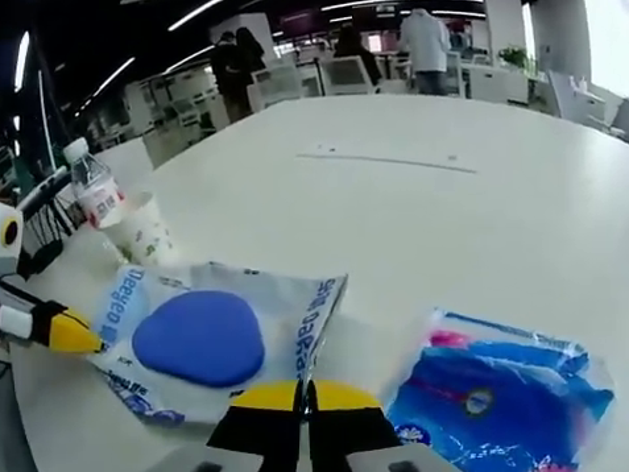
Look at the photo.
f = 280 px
Operator: What's the camera's distance to the pack at (212, 339)? Reply in plain English.
Robot: 16.8 cm, roughly.
Operator: What's the camera's distance to the cup at (147, 235)? Reply in plain English.
Robot: 24.7 cm, roughly.
Operator: What's the camera's distance to the blue tissue packet at (500, 405)? Reply in plain English.
Robot: 10.2 cm, roughly.
Operator: What's the camera's distance to point (467, 244)? Reply in plain English.
Robot: 22.7 cm, roughly.
Operator: What's the camera's distance to point (198, 224)? Reply in plain English.
Robot: 34.6 cm, roughly.
Operator: What's the camera's distance to point (110, 120)? Reply in plain English.
Robot: 404.7 cm, roughly.
